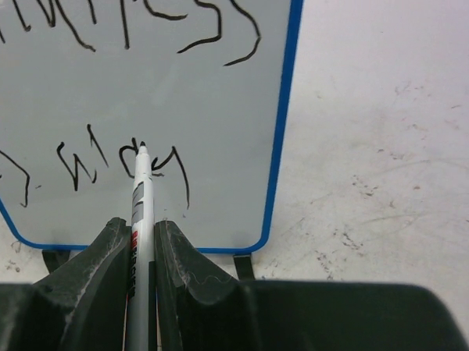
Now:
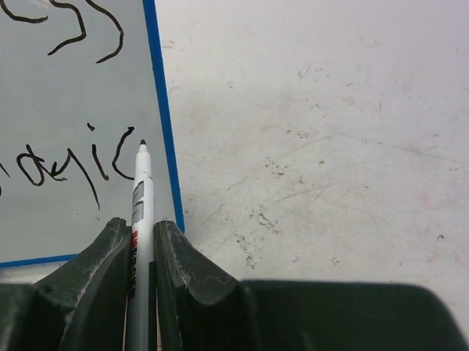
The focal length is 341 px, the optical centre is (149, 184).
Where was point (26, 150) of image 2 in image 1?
[130, 143]
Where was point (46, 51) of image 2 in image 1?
[176, 49]
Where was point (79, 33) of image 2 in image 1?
[215, 34]
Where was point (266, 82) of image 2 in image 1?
[358, 94]
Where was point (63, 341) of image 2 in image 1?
on the gripper
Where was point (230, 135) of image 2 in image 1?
[315, 146]
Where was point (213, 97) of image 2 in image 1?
[299, 105]
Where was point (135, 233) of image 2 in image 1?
on the gripper
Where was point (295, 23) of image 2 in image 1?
[396, 32]
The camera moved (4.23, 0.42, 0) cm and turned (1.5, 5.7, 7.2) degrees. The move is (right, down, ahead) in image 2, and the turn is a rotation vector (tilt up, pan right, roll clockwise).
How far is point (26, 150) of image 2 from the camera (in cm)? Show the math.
Same point in image 1: (130, 143)
Lens distortion: small
Without the rotation = (130, 143) rotated by (-1.5, -5.7, -7.2) degrees = (91, 156)
Parallax in x = 91 − 26 = 65 px
Pixels from centre = 91 − 149 = -58 px
Depth = (focal length × move right − pixels from centre × move ahead) / parallax = (341 × 4.23 − (-58) × 0) / 65 = (1442.43 − 0) / 65 = 1442.43 / 65 = 22.2 cm
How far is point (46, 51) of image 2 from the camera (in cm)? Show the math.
Same point in image 1: (176, 49)
Lens distortion: small
Without the rotation = (176, 49) rotated by (-1.5, -5.7, -7.2) degrees = (126, 59)
Parallax in x = 126 − 46 = 80 px
Pixels from centre = 126 − 149 = -23 px
Depth = (focal length × move right − pixels from centre × move ahead) / parallax = (341 × 4.23 − (-23) × 0) / 80 = (1442.43 − 0) / 80 = 1442.43 / 80 = 18.0 cm
